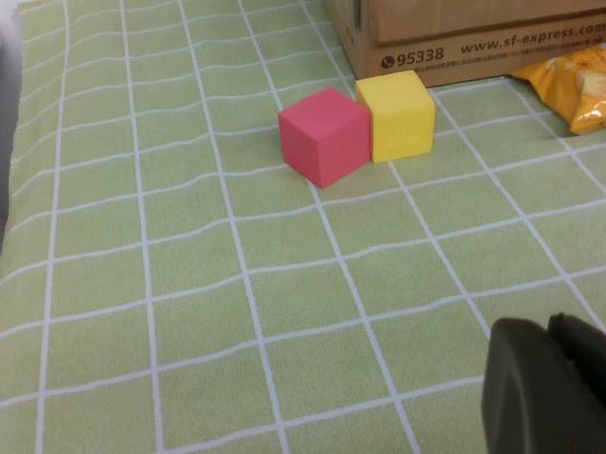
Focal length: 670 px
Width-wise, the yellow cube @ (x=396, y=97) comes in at 0.04 m.
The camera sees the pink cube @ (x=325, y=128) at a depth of 0.36 m.
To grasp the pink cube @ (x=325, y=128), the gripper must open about 0.06 m.
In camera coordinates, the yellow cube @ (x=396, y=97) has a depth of 0.38 m.
